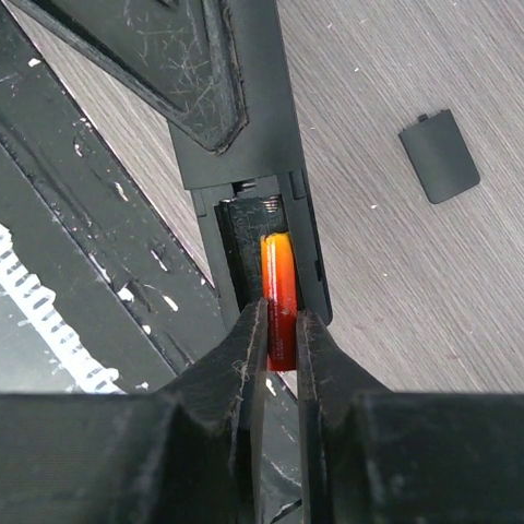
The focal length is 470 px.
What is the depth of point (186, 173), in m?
0.145
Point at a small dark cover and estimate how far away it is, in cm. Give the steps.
Pixel: (432, 139)
Opposite edges: (421, 116), (457, 193)
Span in pixels = √((457 − 421)² + (193 − 116)²) = 85 px
Physical span ≈ 5.8 cm
Depth = focal length × physical span / span in pixels = 470 × 5.8 / 85 = 32.1 cm
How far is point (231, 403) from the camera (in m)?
0.074
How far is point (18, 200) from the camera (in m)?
0.341
